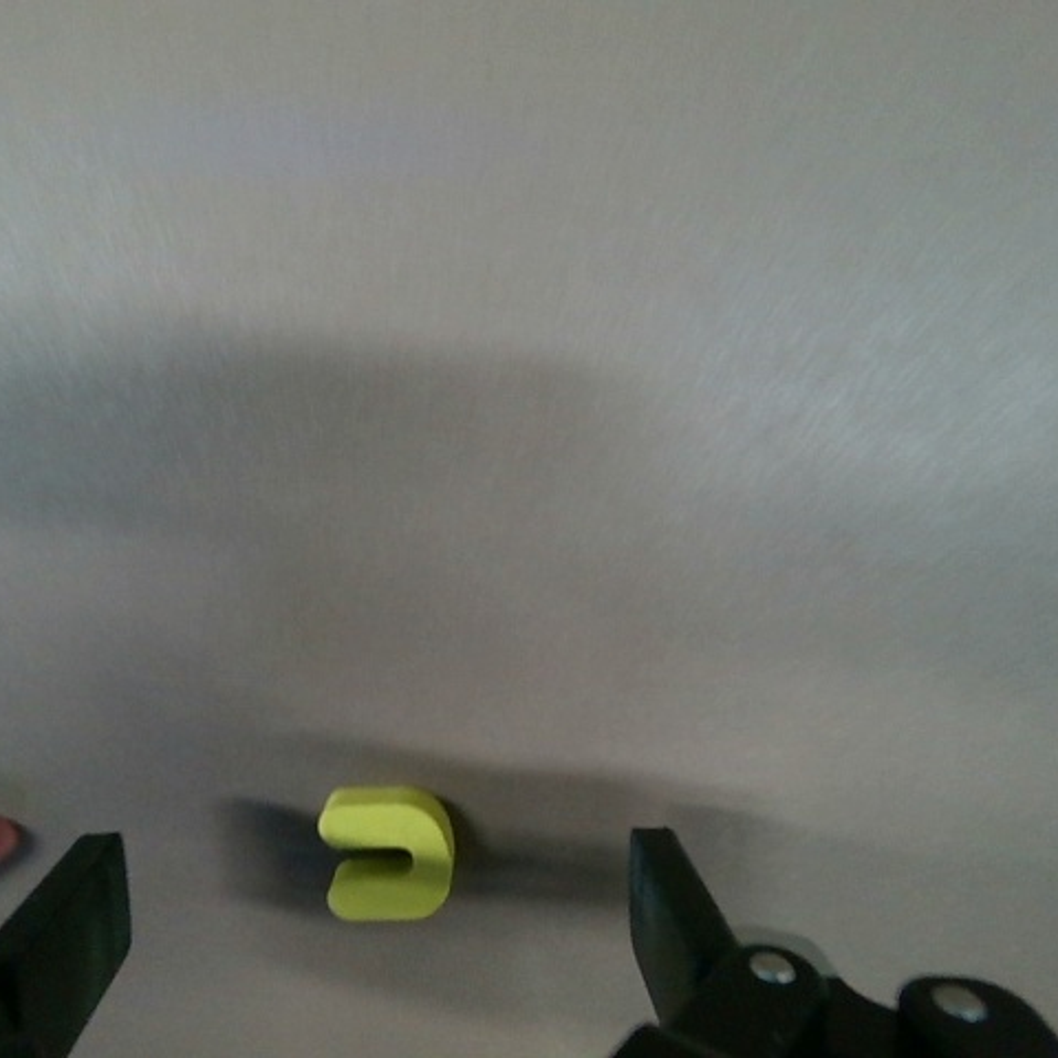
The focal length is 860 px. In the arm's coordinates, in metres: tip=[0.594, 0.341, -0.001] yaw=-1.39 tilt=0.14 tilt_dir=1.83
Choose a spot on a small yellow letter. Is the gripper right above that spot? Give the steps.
Small yellow letter: pixel (391, 851)
Going straight down, the gripper lands at: (380, 842)
Gap right in the picture ≈ 0.003 m
Gap up in the picture ≈ -0.003 m
Picture right, in the arm's axes = (cos(yaw), sin(yaw)) = (cos(-1.39), sin(-1.39)) = (0.180, -0.984)
Picture up, in the arm's axes = (-sin(yaw), cos(yaw)) = (0.984, 0.180)
Move = gap right * picture right + gap up * picture up = 0.003 * (0.180, -0.984) + (-0.003) * (0.984, 0.180) = (-0.002, -0.003) m
New position = tip + move = (0.594, 0.341) + (-0.002, -0.003) = (0.592, 0.338) m
Distance to move = sqrt((-0.002)^2 + (-0.003)^2) = 0.004 m
Lined up (within 0.02 m)? 0.004 < 0.02, so yes
